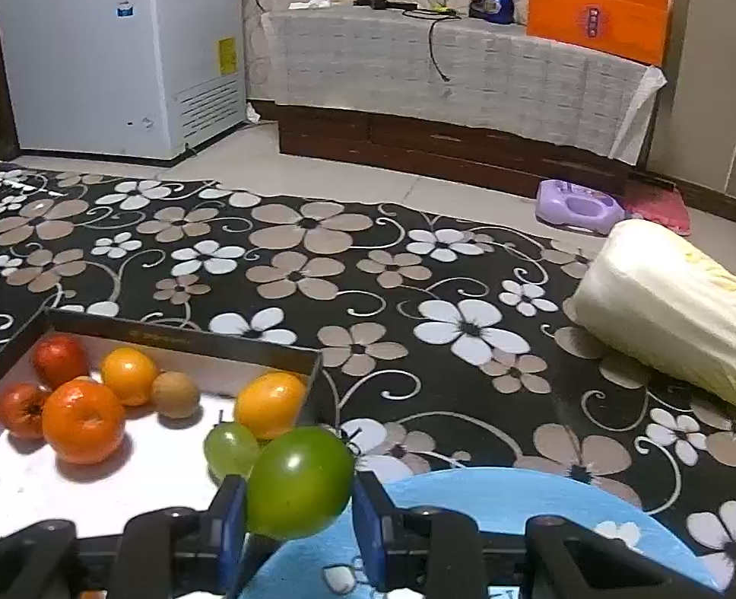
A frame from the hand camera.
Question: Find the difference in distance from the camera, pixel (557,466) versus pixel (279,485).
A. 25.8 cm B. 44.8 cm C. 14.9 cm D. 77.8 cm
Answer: C

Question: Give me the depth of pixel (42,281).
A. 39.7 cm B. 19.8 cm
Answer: A

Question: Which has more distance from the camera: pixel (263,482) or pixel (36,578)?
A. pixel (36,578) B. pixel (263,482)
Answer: B

